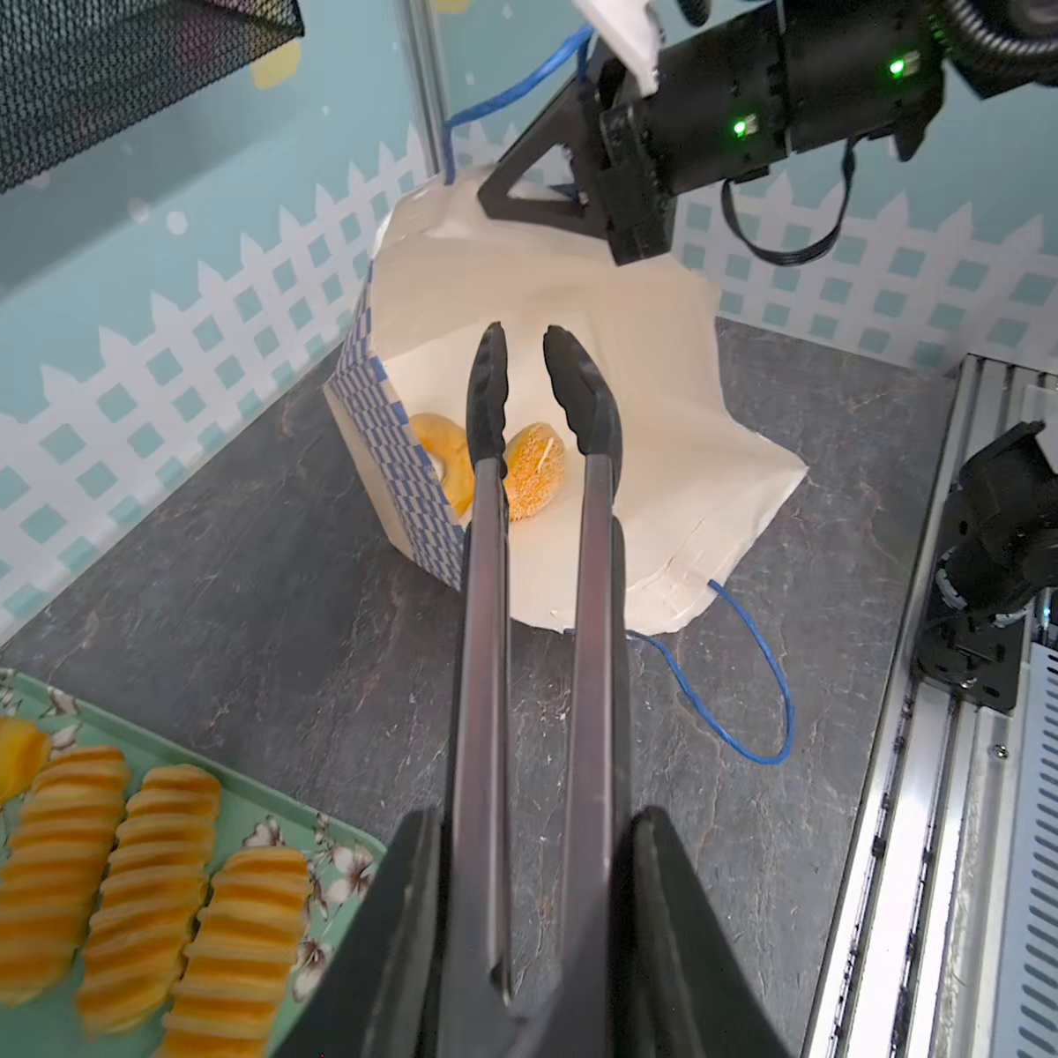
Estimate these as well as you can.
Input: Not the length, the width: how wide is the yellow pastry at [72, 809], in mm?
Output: 59 mm.
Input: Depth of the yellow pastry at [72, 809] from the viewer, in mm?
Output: 418 mm.
